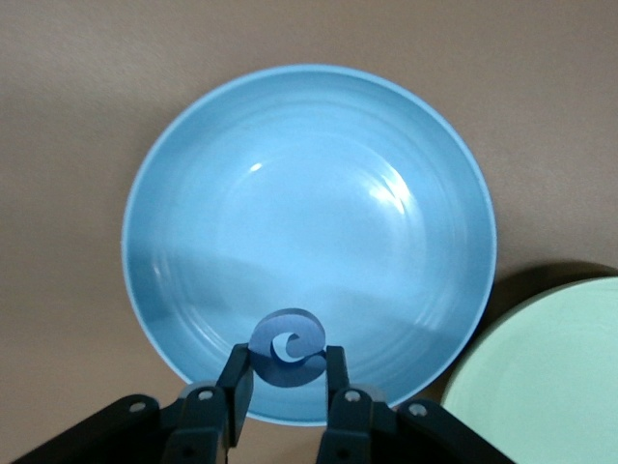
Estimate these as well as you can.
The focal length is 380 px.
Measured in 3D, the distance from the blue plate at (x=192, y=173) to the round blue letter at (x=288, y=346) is 0.11 meters.
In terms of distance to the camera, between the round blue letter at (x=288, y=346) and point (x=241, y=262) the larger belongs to point (x=241, y=262).
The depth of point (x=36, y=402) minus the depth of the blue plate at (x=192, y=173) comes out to 0.04 meters.
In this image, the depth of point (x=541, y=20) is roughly 0.20 meters.
